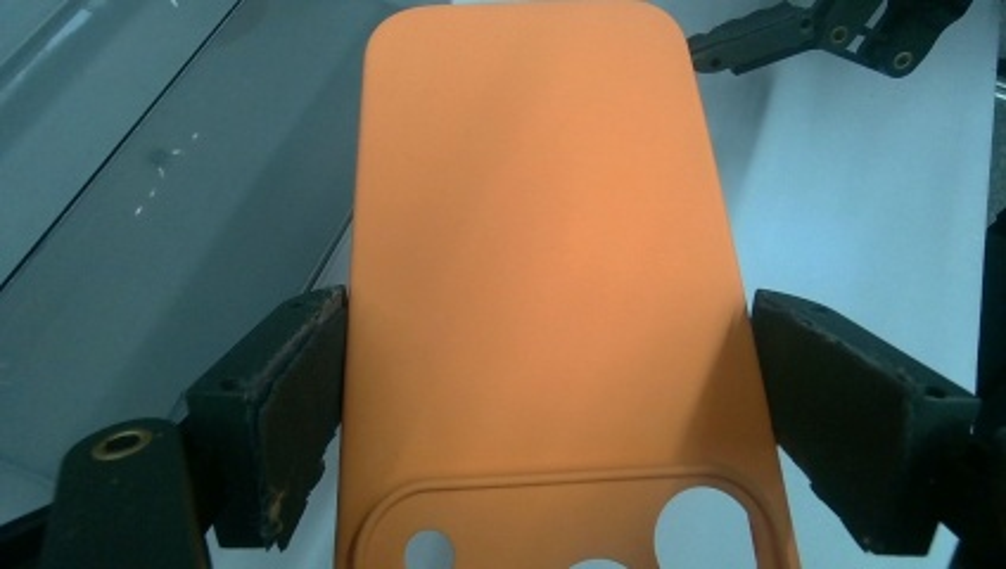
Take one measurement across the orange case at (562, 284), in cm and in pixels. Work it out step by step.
Physical span: about 6.7 cm
Opposite edges: (352, 287), (739, 283)
Span in pixels = sqrt((739 - 352)^2 + (287 - 283)^2) = 387 px
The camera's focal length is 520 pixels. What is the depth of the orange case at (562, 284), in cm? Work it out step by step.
Depth = focal length * physical span / span in pixels = 520 * 6.7 / 387 = 9.0 cm
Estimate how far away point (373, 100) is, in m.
0.098
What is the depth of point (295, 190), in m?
0.198
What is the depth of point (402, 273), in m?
0.089
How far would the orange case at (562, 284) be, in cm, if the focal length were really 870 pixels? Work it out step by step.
Depth = focal length * physical span / span in pixels = 870 * 6.7 / 387 = 15.1 cm
